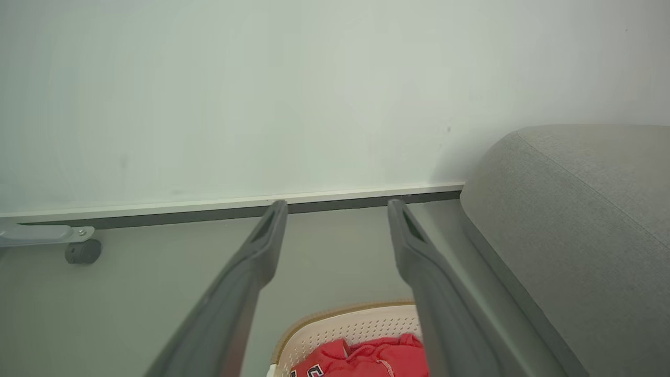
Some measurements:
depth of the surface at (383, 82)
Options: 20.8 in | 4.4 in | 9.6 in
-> 20.8 in
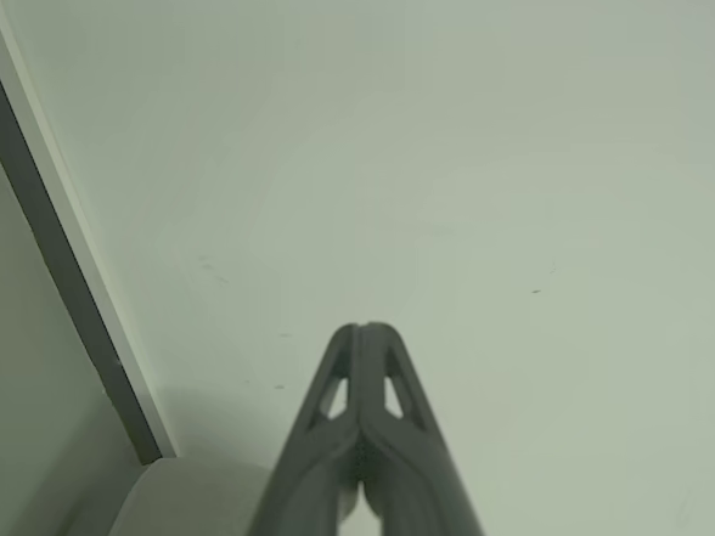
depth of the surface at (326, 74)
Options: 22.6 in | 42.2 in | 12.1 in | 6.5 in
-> 22.6 in
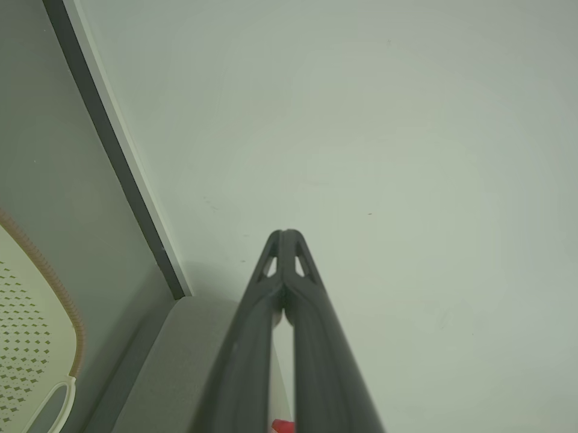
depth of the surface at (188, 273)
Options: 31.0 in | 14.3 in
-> 31.0 in
